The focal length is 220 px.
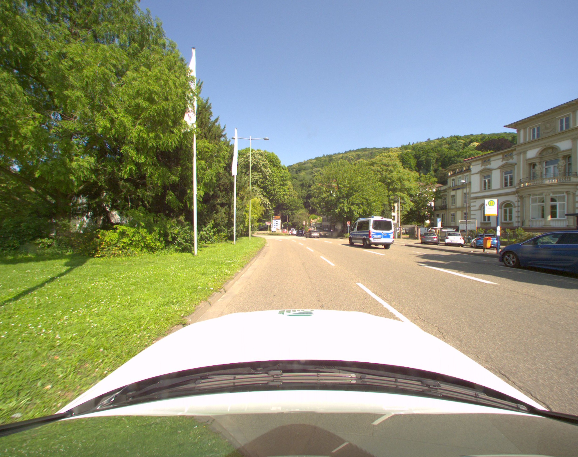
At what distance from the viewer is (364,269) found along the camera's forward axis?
791 cm

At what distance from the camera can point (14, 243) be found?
29.4 ft

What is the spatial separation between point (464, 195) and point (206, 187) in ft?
183

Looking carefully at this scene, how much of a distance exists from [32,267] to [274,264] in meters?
7.89

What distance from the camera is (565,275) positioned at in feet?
23.4

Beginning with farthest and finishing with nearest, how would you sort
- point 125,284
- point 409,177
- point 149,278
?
point 409,177 > point 149,278 > point 125,284

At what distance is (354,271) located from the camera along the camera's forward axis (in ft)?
24.9

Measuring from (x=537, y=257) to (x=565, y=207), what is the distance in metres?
24.2

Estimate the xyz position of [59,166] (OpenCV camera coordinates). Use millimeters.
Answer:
(-6692, -1774, 6496)

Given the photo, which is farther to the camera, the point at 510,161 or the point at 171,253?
the point at 510,161

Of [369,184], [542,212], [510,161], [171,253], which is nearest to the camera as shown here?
[171,253]

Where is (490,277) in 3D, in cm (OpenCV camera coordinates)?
(608, 145, 647)

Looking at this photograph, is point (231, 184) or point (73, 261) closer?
point (73, 261)

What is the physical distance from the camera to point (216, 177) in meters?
12.6

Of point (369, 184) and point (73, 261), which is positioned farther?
point (369, 184)

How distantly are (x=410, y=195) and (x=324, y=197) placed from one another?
103 ft

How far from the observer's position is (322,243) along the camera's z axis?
73.1 ft

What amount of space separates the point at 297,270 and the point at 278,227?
165 ft

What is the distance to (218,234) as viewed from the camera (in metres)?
20.5

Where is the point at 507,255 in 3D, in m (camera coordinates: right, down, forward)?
(9.12, 1.09, 8.93)

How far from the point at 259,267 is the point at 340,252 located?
20.6 feet

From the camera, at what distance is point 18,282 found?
5309mm

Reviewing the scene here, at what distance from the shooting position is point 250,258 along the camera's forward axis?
34.4 ft
